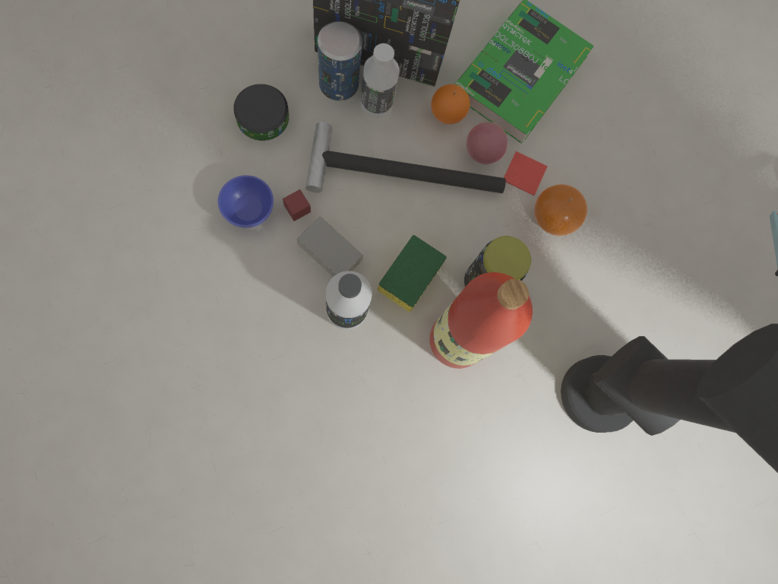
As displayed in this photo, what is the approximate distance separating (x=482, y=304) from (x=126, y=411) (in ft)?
1.775

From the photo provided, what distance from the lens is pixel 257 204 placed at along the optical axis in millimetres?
998

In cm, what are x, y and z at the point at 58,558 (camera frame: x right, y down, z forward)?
(-44.5, 35.8, 86.0)

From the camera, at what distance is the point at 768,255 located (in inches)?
41.85

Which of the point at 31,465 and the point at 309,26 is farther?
the point at 309,26

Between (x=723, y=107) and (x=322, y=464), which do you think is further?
(x=723, y=107)

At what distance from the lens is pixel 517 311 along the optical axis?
27.75 inches

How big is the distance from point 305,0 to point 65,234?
0.554m

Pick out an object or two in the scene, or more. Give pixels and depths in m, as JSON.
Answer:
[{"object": "hammer", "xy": [387, 167], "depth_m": 1.011}, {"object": "bottle", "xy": [348, 299], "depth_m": 0.845}]

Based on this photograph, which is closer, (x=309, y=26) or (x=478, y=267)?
(x=478, y=267)

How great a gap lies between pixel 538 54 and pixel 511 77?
0.066 m

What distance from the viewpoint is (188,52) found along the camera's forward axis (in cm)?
105.3

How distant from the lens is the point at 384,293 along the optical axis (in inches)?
38.40

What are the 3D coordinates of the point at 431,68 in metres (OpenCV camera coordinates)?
(0.069, -0.361, 1.032)

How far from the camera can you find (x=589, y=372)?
3.122 feet

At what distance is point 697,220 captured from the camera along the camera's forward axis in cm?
106.6

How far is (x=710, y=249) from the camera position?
105.6cm

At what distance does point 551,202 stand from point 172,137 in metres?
0.604
